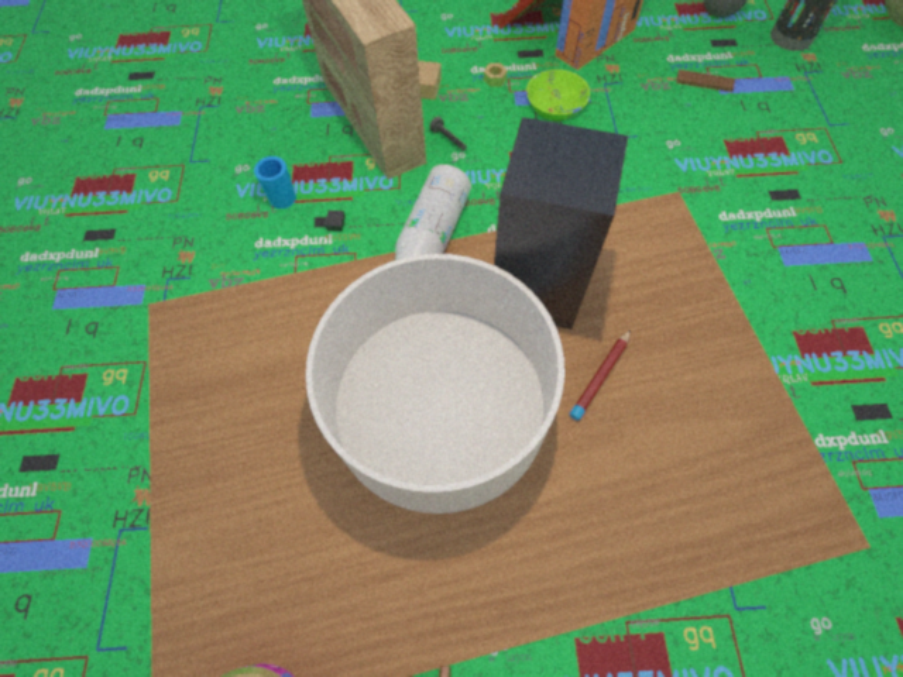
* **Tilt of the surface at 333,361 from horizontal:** 90 deg
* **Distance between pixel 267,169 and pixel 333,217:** 0.089 m
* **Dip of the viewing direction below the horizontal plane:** 64 deg
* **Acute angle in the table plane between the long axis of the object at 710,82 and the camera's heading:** 72 deg
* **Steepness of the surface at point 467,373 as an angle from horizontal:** 0 deg
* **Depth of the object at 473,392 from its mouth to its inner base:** 0.094 m
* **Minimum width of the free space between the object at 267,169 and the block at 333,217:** 0.046 m
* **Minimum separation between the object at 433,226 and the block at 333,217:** 0.074 m
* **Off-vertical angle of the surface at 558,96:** 90 deg
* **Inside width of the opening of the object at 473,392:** 0.194 m
